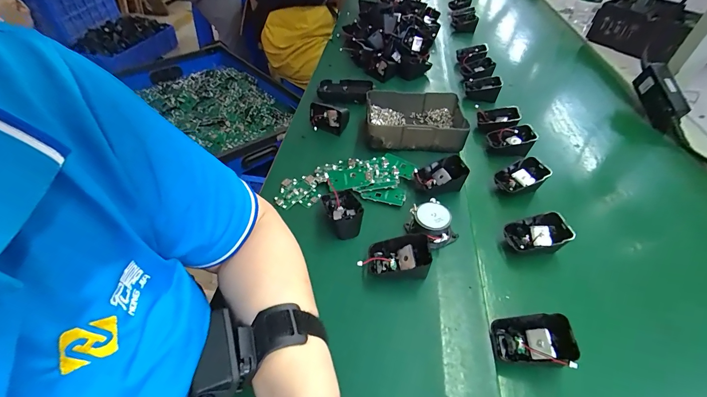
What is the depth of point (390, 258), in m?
0.36
